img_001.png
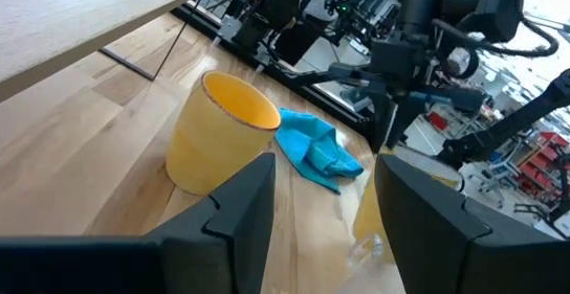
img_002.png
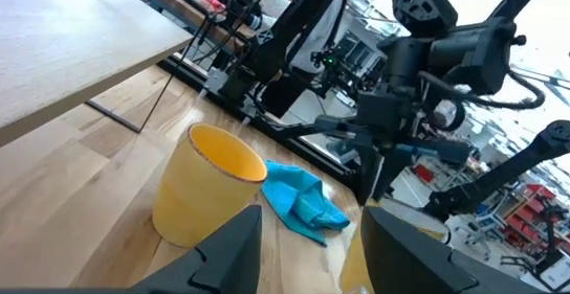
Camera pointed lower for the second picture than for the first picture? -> no
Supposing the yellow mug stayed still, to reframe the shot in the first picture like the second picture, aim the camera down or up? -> up
